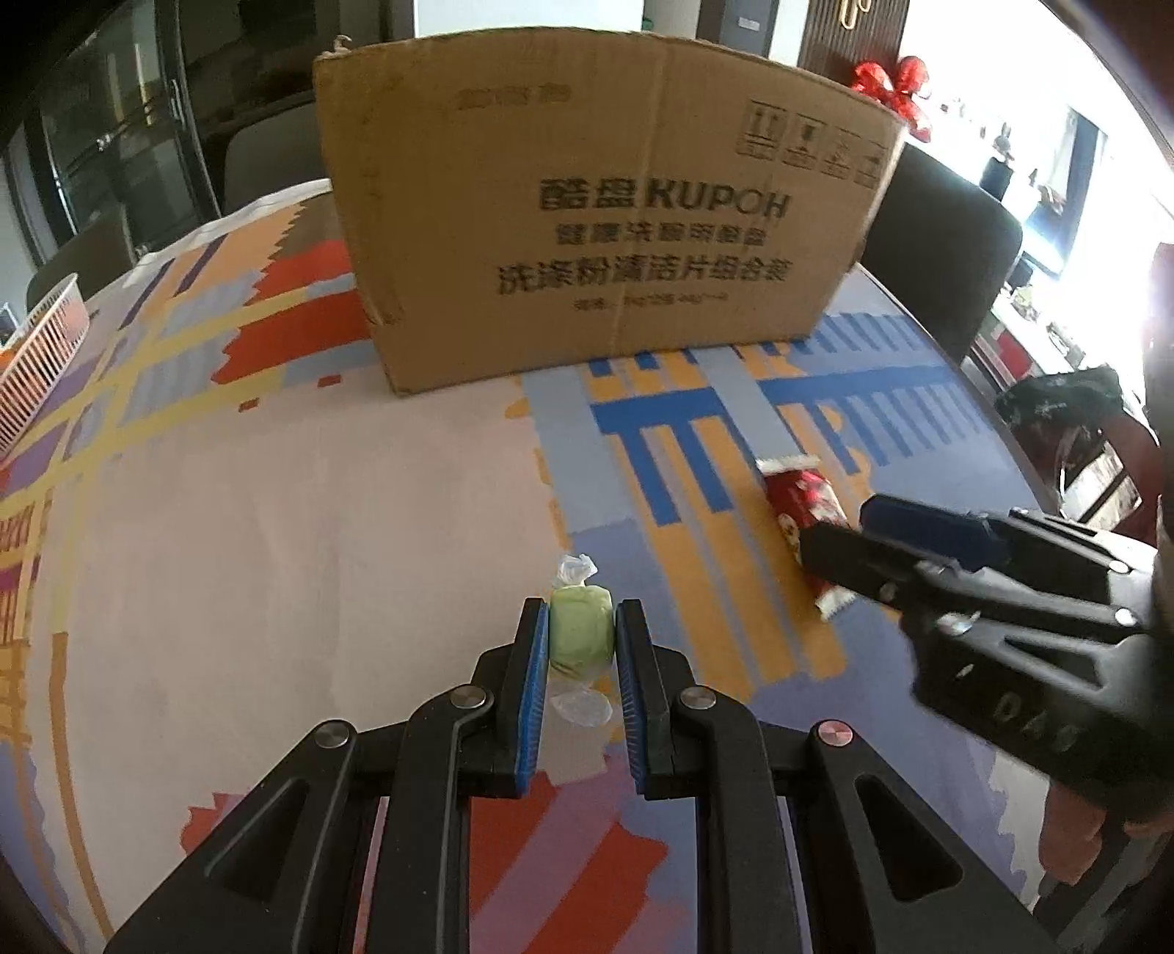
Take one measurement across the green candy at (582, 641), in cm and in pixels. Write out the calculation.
Real size ≈ 2.6 cm
Edge pixels: (582, 585), (582, 681)
Size in pixels = 681 - 585 = 96 px
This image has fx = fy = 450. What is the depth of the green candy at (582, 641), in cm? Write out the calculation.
Distance = focal length × real size / size in pixels = 450 × 2.6 / 96 = 12.2 cm
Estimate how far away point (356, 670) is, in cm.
13.0
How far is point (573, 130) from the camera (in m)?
0.105
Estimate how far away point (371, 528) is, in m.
0.158
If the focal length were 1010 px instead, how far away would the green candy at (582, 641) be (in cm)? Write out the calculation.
Distance = focal length × real size / size in pixels = 1010 × 2.6 / 96 = 27.4 cm
